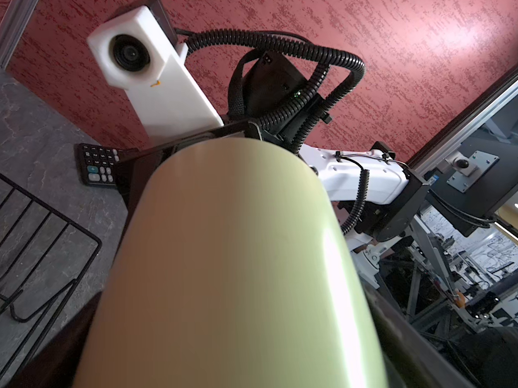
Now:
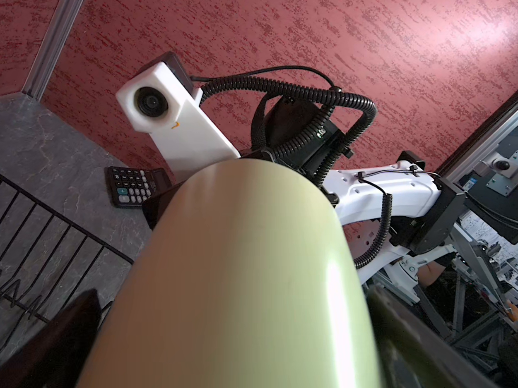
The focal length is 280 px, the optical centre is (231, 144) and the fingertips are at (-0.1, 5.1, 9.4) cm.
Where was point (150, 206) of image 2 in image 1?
[122, 169]
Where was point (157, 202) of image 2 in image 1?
[131, 166]
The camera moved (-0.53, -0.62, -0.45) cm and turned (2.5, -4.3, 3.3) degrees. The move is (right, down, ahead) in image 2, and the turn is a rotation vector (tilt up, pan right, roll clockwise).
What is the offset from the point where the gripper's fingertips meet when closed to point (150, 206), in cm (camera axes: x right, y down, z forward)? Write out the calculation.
Same point in image 1: (122, 169)
Lens distortion: small, but non-square pixels can throw off triangulation
Depth: about 19.3 cm
Right of the camera: about -5.5 cm
Down from the camera: about 4.0 cm
From the fingertips = (right, down, depth) - fingertips = (-5.5, 4.0, 19.3) - (-0.1, 5.1, 9.4) = (-5.4, -1.1, 9.9) cm
Is that point where the fingertips would close? no
